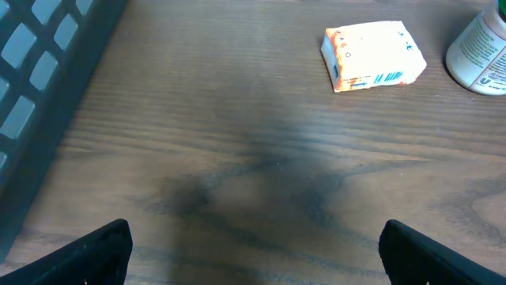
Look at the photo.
Is the orange box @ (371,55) left or right of the robot hand? right
What's the distance between the gripper's fingertips and the jar in cm? Leave out the unit. 22.6
how far is the orange box in front of gripper along the direction its pointing
[cm] Leave out the unit. 14.8
Work out whether, in its camera frame, the gripper shifts up or down to point straight at the orange box. up
